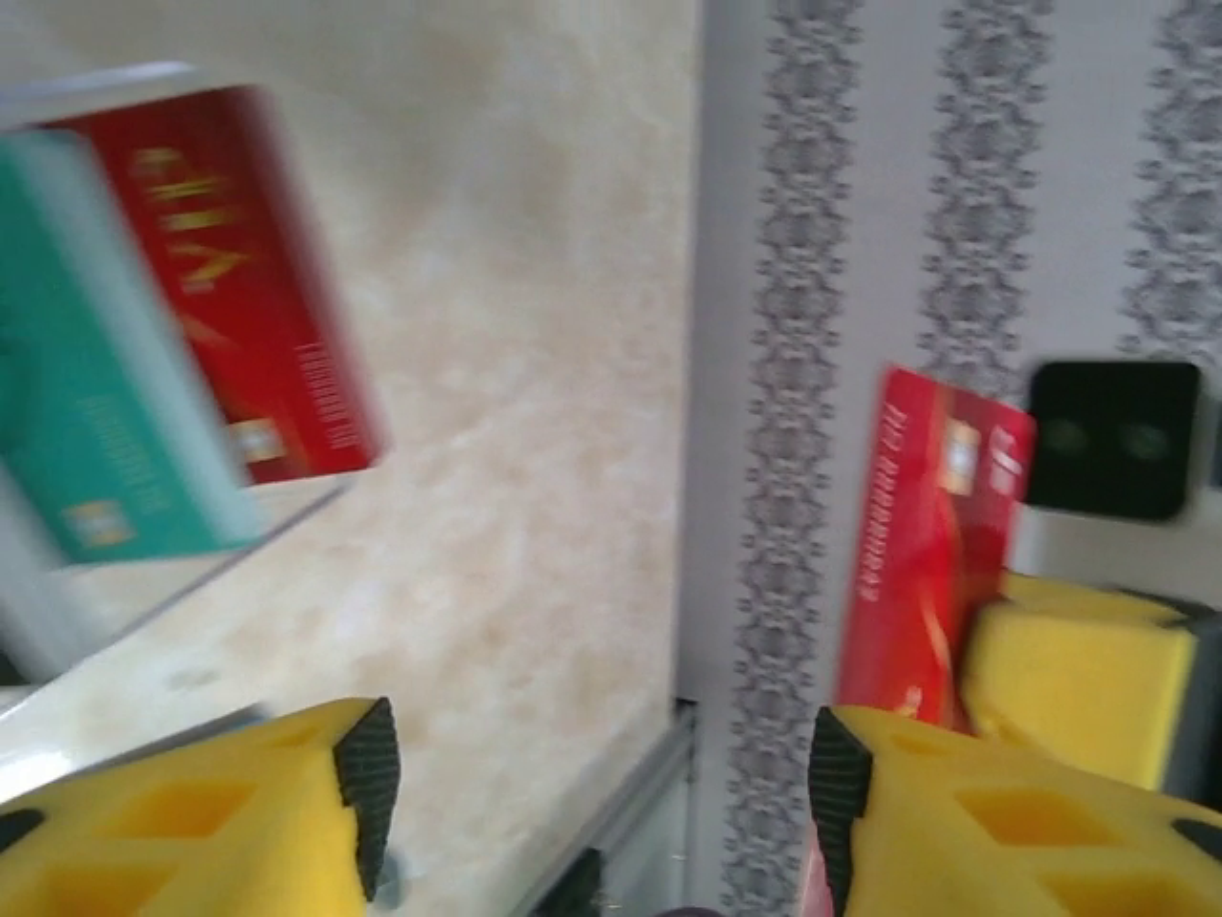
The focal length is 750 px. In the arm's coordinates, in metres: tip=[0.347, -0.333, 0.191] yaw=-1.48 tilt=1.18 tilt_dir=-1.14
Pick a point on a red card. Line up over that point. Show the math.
Red card: pixel (951, 449)
Spot straight below the gripper: (42, 609)
Offset right in the image ≈ 0.046 m
Offset up in the image ≈ 0.033 m
Image right, in the arm's axes = (cos(yaw), sin(yaw)) = (cos(-1.48), sin(-1.48)) = (0.091, -0.996)
Image up, in the arm's axes = (-sin(yaw), cos(yaw)) = (0.996, 0.091)
Move = offset right × image right + offset up × image up = 0.046 × (0.091, -0.996) + 0.033 × (0.996, 0.091) = (0.037, -0.043) m
New position = tip + move = (0.347, -0.333) + (0.037, -0.043) = (0.384, -0.376) m
Distance to move = √(0.037² + (-0.043)²) = 0.057 m
Lined up already (within 0.02 m)? 0.057 ≥ 0.02, so no
